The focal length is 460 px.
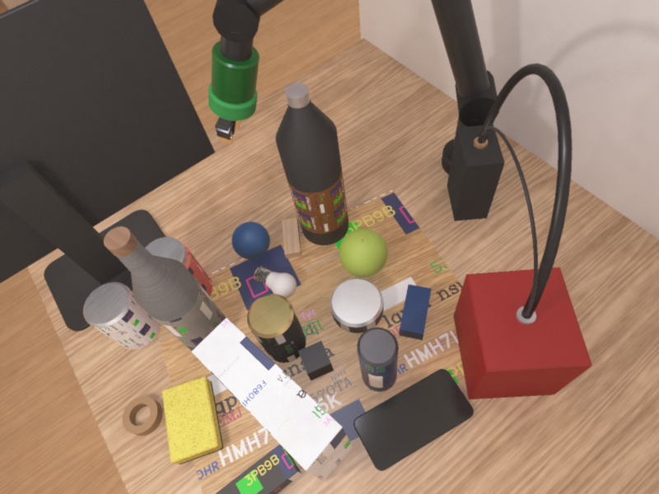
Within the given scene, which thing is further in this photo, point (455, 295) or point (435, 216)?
point (435, 216)

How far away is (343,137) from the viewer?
0.956m

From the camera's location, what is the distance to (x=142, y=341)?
2.447ft

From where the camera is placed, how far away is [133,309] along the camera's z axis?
0.696m

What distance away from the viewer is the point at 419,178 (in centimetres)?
88.1

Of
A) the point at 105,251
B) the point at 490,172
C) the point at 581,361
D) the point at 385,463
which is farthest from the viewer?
the point at 105,251

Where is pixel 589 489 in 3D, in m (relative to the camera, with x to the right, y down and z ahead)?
(0.336, 0.314, 0.594)

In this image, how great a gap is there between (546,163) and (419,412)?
52.8 cm

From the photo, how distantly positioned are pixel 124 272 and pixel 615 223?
866mm

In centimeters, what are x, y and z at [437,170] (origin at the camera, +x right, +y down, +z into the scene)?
(20.9, -14.9, 88.6)

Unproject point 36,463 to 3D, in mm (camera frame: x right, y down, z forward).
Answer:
(-928, 685, 1456)

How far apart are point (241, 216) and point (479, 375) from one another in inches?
20.27

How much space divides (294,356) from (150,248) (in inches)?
10.91

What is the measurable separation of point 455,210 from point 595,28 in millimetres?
328

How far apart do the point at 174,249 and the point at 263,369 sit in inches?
10.07

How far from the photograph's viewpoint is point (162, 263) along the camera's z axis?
0.572 m

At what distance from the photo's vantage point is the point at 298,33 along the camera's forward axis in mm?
2449

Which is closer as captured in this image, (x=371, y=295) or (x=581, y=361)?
(x=581, y=361)

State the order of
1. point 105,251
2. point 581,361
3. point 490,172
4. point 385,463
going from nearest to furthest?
point 581,361 → point 385,463 → point 490,172 → point 105,251

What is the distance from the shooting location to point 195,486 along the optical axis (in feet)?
2.122

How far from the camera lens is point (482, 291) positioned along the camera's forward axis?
0.591 m

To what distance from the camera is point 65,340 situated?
786 mm
